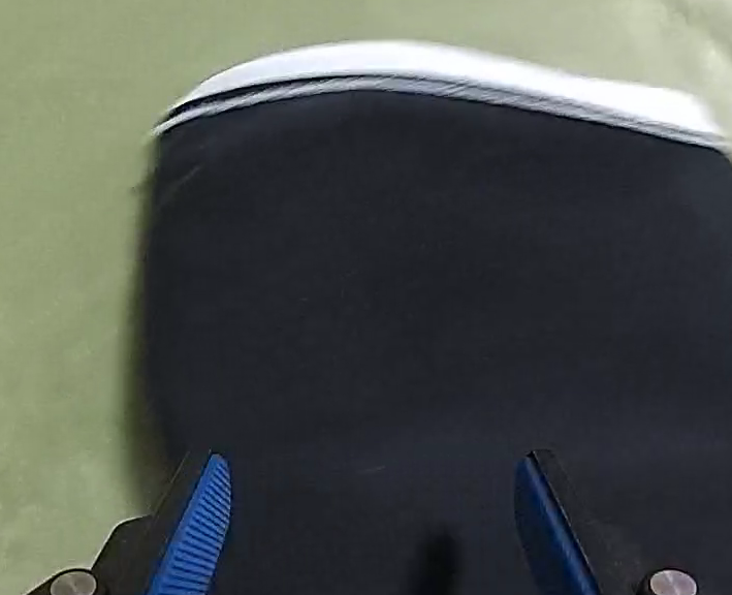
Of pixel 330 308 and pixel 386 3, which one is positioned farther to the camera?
pixel 386 3

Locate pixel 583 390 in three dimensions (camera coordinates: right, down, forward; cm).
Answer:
(7.7, 3.3, 21.5)

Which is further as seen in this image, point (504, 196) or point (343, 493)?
point (504, 196)

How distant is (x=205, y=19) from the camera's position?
0.338 m

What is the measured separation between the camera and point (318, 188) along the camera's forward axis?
230 millimetres

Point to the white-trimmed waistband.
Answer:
(446, 83)

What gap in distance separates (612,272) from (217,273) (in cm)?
15.7

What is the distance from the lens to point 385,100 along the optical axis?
0.838 ft

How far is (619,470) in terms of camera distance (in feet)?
0.652

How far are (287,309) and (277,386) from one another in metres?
0.027

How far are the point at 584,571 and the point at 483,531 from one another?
0.307ft

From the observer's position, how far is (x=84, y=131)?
10.39 inches

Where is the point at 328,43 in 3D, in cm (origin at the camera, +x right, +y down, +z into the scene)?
(-2.2, -15.1, 35.9)

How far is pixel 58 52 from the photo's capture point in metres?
0.287

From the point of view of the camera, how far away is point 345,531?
0.165 metres

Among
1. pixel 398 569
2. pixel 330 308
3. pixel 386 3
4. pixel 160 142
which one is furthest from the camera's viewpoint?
pixel 386 3

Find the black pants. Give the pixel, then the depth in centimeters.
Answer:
(485, 329), 21.9 centimeters

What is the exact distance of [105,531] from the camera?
0.180m

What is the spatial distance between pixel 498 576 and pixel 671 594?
0.325 feet
